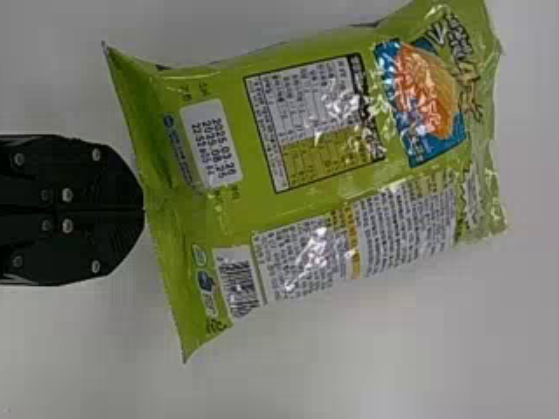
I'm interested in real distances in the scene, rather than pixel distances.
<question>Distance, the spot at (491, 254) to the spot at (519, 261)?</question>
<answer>They're about 0.078 m apart.</answer>
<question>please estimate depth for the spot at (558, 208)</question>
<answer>Looks like 0.880 m.</answer>
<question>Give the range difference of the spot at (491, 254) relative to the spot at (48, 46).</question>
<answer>It's 0.206 m farther away.</answer>
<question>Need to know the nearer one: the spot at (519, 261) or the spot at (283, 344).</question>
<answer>The spot at (283, 344) is the nearer one.</answer>
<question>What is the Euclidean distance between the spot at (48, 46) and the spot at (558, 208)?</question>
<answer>Around 1.096 m, point to point.</answer>
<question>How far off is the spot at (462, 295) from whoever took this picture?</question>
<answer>About 0.833 m from the camera.</answer>
